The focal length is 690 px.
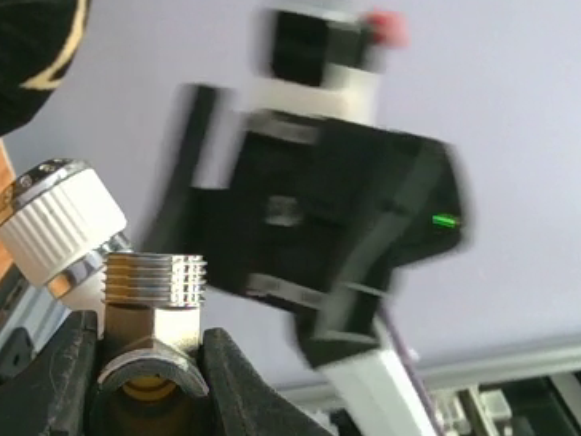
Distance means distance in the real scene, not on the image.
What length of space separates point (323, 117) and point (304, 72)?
0.03m

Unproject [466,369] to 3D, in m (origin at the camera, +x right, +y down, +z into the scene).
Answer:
(0.215, 0.192, 0.914)

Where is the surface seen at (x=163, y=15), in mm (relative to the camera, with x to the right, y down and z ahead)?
(-137, -216, 731)

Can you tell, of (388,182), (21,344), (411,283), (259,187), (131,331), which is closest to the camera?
(131,331)

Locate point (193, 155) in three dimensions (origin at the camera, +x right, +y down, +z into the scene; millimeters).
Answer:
(-48, -31, 338)

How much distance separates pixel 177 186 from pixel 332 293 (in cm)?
9.1

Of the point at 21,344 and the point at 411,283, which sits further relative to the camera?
the point at 411,283

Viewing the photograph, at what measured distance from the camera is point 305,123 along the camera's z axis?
1.198ft

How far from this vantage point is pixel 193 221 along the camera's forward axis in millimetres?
344

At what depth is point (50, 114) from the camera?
764 millimetres

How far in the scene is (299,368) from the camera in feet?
2.97

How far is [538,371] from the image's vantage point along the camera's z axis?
0.92m

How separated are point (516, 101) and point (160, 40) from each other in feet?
1.26

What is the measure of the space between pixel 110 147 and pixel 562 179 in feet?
1.66

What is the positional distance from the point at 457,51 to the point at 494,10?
5.1 cm

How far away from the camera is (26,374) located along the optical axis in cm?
10.1

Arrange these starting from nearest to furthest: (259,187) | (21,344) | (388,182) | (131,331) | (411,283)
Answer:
1. (131,331)
2. (388,182)
3. (259,187)
4. (21,344)
5. (411,283)

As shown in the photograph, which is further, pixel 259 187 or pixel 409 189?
pixel 259 187

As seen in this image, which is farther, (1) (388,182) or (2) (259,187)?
(2) (259,187)

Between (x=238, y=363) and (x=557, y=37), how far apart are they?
0.74 meters

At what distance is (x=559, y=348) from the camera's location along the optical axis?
91.6 cm

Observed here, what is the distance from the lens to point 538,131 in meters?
0.81

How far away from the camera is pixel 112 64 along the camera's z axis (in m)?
0.75
